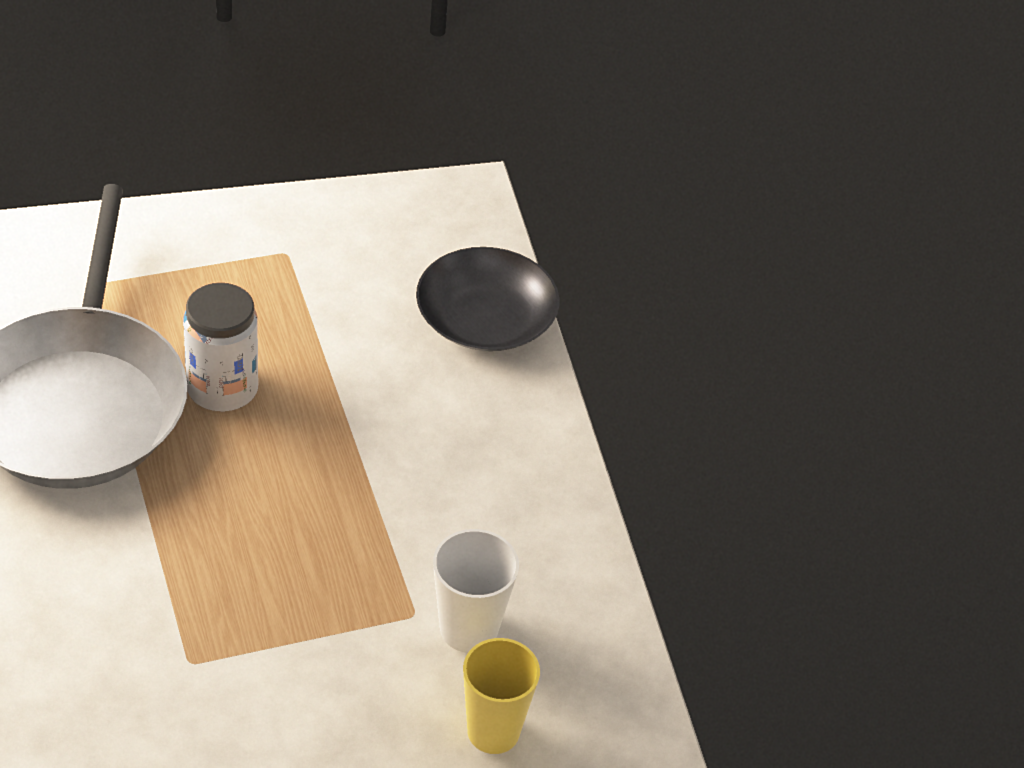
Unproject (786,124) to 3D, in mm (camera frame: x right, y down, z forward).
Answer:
(478, -452, 3762)

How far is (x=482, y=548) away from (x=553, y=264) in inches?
56.58

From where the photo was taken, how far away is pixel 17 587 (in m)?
2.122

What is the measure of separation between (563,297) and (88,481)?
1367mm

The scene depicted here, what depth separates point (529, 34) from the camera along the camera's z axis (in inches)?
152.50

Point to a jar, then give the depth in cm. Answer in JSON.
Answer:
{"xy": [221, 347], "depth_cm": 221.5}

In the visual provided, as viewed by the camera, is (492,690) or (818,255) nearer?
(492,690)

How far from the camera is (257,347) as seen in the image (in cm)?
226.7

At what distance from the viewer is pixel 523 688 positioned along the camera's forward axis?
202.1cm

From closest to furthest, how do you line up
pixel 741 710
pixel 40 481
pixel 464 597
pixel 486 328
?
1. pixel 464 597
2. pixel 40 481
3. pixel 486 328
4. pixel 741 710

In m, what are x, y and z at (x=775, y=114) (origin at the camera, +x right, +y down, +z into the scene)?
(0.461, -0.472, 3.778)

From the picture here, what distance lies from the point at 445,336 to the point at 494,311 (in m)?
0.095

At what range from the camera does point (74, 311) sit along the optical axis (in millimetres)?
2318

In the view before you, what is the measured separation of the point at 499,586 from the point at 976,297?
1632 mm

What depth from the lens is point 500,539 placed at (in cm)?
207.4

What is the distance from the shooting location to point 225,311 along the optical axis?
2.218 m

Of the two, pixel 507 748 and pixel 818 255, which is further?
pixel 818 255

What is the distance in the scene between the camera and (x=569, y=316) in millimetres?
3406
